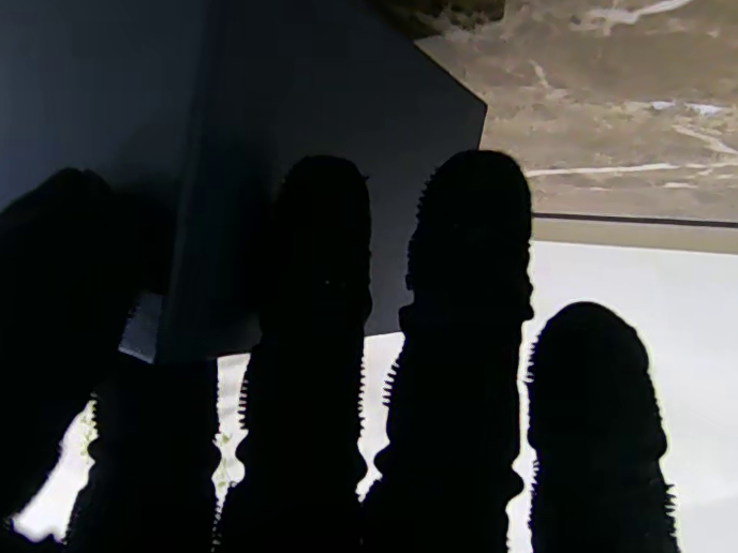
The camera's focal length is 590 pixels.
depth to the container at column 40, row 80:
111 mm
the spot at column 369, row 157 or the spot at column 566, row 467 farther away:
The spot at column 369, row 157
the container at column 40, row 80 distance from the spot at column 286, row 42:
51 mm
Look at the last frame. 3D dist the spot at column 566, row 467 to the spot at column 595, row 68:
152 mm
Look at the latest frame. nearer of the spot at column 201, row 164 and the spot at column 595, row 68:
The spot at column 201, row 164
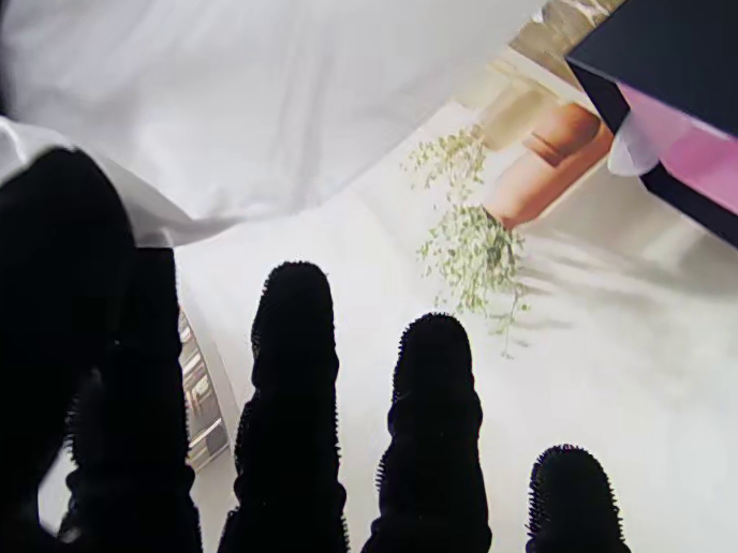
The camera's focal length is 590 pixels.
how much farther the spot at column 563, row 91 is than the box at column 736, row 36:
498 mm
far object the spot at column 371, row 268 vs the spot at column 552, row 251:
The spot at column 371, row 268
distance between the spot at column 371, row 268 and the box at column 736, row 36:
602 mm
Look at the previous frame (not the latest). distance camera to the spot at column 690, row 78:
213 mm
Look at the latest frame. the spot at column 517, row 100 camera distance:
825 mm
